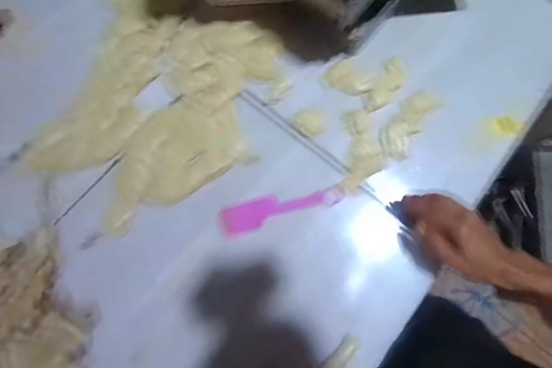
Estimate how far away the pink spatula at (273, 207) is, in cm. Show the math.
Opposite edges: (220, 225), (337, 187)
Actual span ~ 18.6 cm
Span in pixels = sqrt((337 - 220)**2 + (225 - 187)**2) = 123 px
Focal length ~ 330 px
Distance from the camera = focal length * actual span / span in pixels = 330 * 18.6 / 123 = 49.9 cm
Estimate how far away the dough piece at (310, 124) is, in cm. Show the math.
Opposite edges: (291, 122), (326, 122)
Actual span ~ 5.7 cm
Span in pixels = 326 - 291 = 35 px
Distance from the camera = focal length * actual span / span in pixels = 330 * 5.7 / 35 = 53.7 cm
